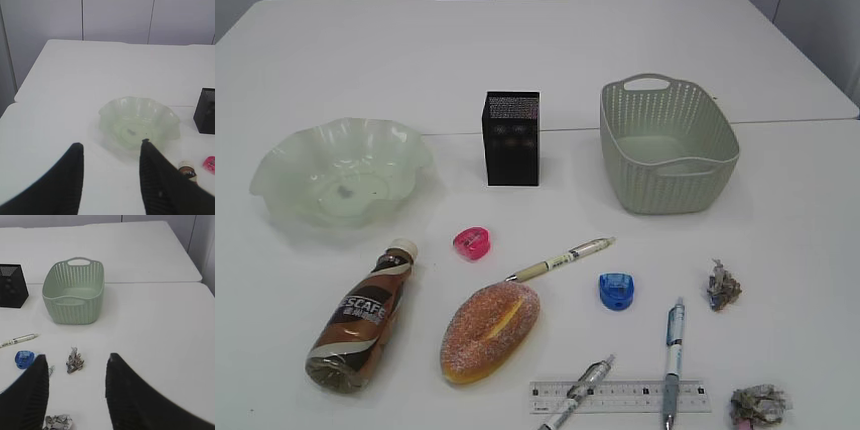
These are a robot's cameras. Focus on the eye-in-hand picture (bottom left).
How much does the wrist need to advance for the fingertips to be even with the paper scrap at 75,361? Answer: 0.281 meters more.
